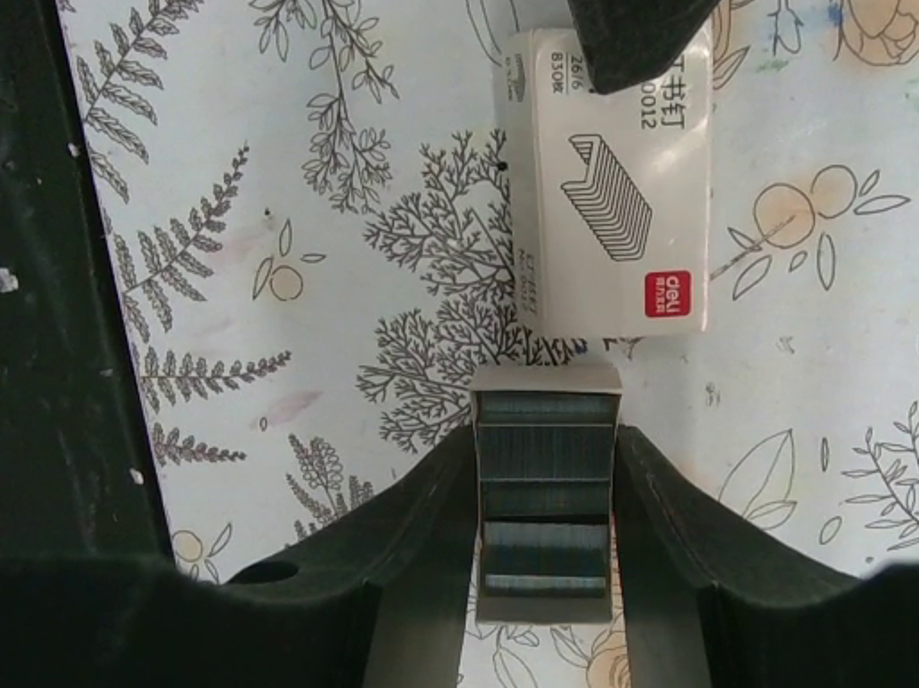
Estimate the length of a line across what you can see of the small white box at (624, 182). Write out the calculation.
Real span ≈ 3.5 cm
Edge pixels: (510, 184), (707, 182)
Apparent span = √((707 - 510)² + (184 - 182)²) = 197 px
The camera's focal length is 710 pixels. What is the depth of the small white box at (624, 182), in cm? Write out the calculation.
Depth = focal length × real span / apparent span = 710 × 3.5 / 197 = 12.6 cm
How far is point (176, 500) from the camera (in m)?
0.166
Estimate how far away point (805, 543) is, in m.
0.158
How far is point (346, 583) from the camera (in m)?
0.068
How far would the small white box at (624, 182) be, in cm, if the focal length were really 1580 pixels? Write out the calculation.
Depth = focal length × real span / apparent span = 1580 × 3.5 / 197 = 28.1 cm
